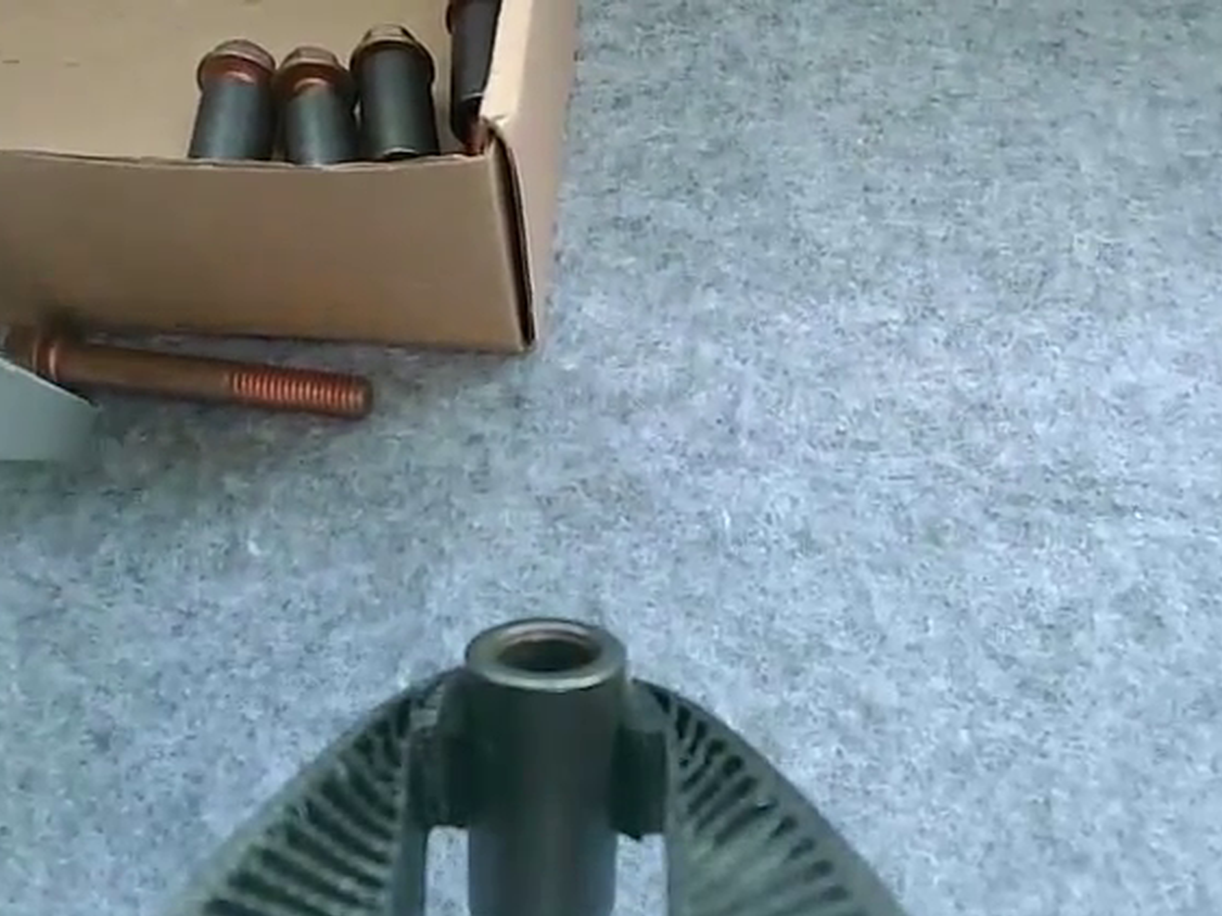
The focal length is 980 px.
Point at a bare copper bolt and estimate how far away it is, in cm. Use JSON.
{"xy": [189, 376], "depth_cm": 20.9}
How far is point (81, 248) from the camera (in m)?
0.185
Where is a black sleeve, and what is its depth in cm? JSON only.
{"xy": [539, 834], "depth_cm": 11.4}
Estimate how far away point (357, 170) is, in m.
0.164
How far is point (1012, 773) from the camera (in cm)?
18.5
